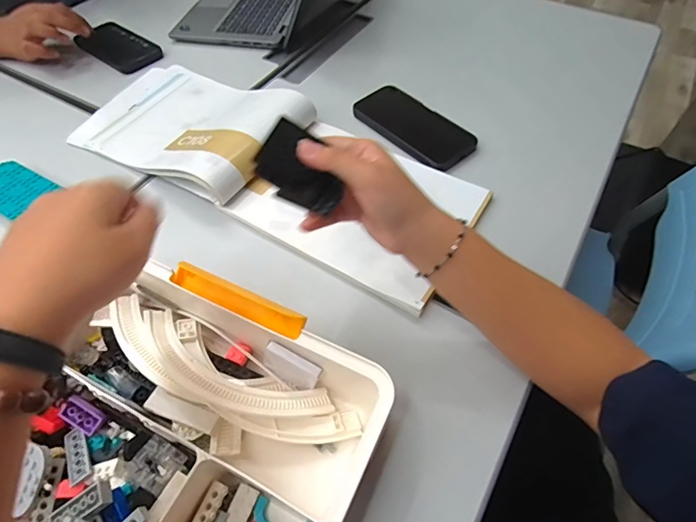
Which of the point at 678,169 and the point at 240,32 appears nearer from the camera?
the point at 240,32

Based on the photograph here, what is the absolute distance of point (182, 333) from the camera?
370 millimetres

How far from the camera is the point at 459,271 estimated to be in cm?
32.0

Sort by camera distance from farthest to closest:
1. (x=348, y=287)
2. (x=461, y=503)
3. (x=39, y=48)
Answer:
1. (x=39, y=48)
2. (x=348, y=287)
3. (x=461, y=503)

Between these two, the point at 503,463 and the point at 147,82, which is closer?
the point at 503,463

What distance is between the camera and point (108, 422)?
0.344 meters

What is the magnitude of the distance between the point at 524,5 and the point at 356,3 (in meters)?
0.325

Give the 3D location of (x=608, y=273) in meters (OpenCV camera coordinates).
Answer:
(0.519, 0.025, 0.832)

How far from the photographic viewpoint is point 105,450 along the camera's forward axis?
1.086ft

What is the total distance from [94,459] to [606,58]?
893mm

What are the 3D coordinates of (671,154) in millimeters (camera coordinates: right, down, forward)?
(1147, -376, 1476)

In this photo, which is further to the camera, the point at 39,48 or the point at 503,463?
the point at 39,48

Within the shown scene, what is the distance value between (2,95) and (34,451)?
0.624 m

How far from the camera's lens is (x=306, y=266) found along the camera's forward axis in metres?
0.455

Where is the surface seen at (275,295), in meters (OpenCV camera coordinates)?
(-0.079, 0.038, 0.457)

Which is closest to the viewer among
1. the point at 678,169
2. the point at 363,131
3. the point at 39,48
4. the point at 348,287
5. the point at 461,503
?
the point at 461,503

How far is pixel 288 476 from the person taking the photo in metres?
0.334

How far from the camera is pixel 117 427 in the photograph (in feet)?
1.137

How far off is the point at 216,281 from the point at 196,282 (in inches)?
0.73

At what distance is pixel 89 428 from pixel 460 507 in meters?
0.305

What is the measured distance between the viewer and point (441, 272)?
327 mm

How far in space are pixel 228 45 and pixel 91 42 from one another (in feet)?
0.813

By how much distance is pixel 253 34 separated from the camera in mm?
710
